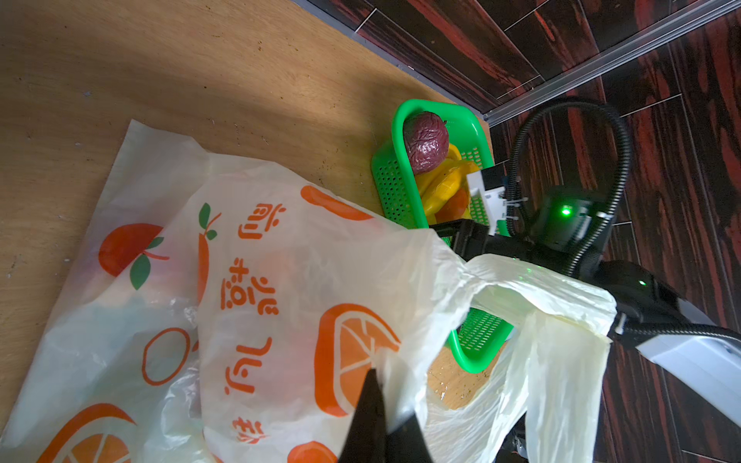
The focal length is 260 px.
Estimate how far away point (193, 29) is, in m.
0.27
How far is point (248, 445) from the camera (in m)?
0.13
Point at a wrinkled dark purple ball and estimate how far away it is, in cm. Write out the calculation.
Position in the image: (425, 132)
Edges: (405, 147), (448, 135)
Apparent span = √((448 - 405)² + (147 - 135)²) = 45 px
Real span ≈ 5.8 cm
Depth = focal length × real span / apparent span = 260 × 5.8 / 45 = 33.5 cm
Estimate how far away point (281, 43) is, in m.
0.34
